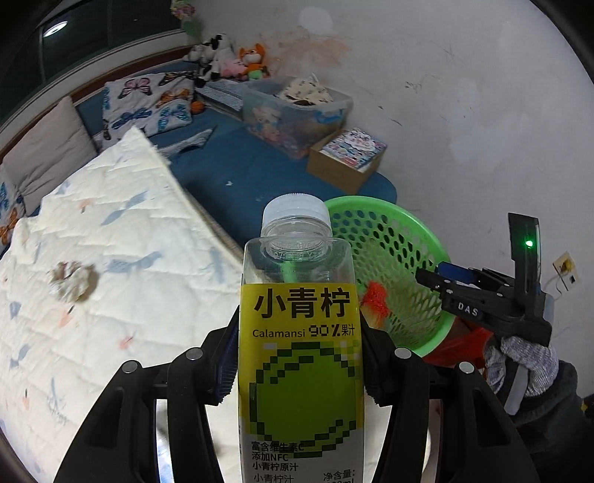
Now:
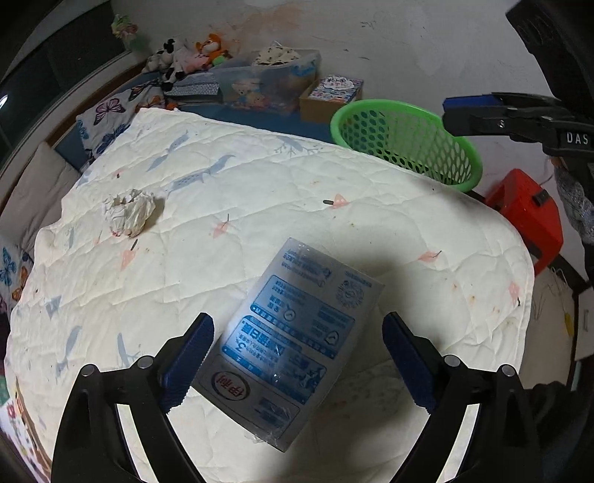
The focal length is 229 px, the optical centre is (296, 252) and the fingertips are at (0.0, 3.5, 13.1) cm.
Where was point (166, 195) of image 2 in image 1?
[102, 272]
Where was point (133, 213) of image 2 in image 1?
[67, 293]
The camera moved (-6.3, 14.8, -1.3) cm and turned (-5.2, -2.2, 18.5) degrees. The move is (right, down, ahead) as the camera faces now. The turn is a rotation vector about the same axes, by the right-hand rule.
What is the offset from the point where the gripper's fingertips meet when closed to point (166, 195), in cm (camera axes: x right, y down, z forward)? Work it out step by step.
Same point in image 1: (102, 272)
Lens distortion: too large to triangulate
Depth by eye: about 23.5 cm
Right of the camera: about -15.4 cm
Down from the camera: about -6.9 cm
From the fingertips = (right, down, depth) - fingertips = (-15.4, -6.9, 23.5) - (0.0, 3.5, 13.1) = (-15.4, -10.4, 10.4) cm
Between the fingers? no
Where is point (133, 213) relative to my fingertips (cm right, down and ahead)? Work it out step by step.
Same point in image 1: (67, 293)
Lens distortion: too large to triangulate
Depth by eye: about 18.4 cm
Right of the camera: about -16.2 cm
Down from the camera: about -3.9 cm
From the fingertips = (right, down, depth) - fingertips = (-16.2, -3.9, 18.4) - (0.0, 3.5, 13.1) = (-16.2, -7.4, 5.3) cm
Between the fingers? no
